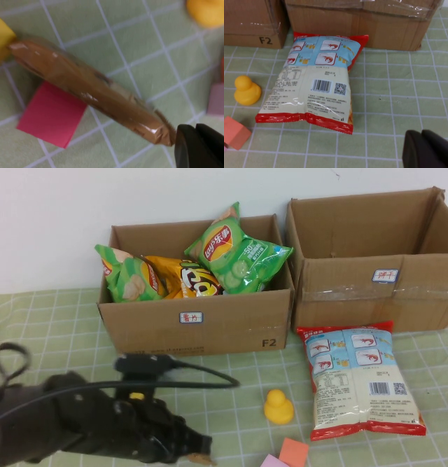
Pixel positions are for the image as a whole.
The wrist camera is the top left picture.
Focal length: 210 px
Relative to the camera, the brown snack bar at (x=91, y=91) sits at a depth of 13.6cm.
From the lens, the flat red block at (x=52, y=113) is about 13.8cm away.
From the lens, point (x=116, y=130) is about 19.1cm away.
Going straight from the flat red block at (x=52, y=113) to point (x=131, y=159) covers 9.3cm.
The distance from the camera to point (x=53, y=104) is 13.9cm.
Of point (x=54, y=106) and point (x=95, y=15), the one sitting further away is point (x=95, y=15).
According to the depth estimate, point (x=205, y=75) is 23.5cm from the camera.
